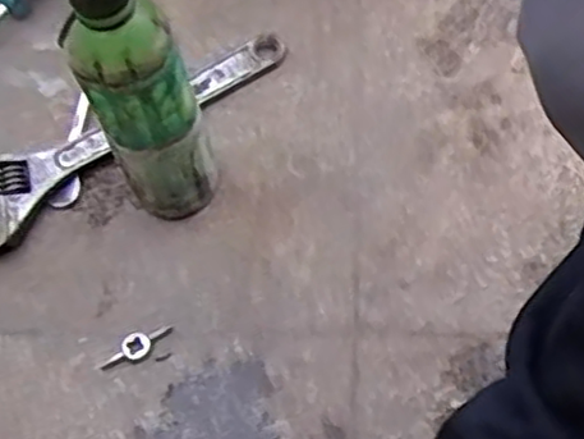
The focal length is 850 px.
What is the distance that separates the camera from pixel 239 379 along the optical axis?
55.9cm

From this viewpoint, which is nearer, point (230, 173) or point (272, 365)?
point (272, 365)

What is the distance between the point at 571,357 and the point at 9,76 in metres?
0.56

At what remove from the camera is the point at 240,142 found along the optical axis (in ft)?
2.08

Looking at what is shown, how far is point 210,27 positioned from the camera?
2.266 ft

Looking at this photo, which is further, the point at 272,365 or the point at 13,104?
the point at 13,104

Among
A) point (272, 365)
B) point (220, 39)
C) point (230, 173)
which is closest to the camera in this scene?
point (272, 365)

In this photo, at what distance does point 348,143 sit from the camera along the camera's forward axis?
629 mm

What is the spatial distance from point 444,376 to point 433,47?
26.7 centimetres

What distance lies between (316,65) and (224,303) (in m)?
0.21

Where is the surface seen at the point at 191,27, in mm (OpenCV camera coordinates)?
(-81, -155, 685)

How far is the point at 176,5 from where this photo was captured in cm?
69.5

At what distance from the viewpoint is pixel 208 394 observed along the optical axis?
55.8 cm

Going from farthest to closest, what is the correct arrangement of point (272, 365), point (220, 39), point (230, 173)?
point (220, 39)
point (230, 173)
point (272, 365)

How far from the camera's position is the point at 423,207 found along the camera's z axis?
1.951ft

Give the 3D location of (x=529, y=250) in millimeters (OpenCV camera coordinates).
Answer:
(167, 22, 591)

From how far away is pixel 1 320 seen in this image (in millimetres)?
584

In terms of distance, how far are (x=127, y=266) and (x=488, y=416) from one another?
1.309 feet

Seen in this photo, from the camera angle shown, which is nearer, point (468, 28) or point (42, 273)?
point (42, 273)

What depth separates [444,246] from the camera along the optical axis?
58.6 centimetres

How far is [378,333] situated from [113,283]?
185 mm

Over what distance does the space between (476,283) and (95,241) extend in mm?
268

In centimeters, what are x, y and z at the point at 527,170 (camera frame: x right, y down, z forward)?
(17.2, -3.5, 61.3)
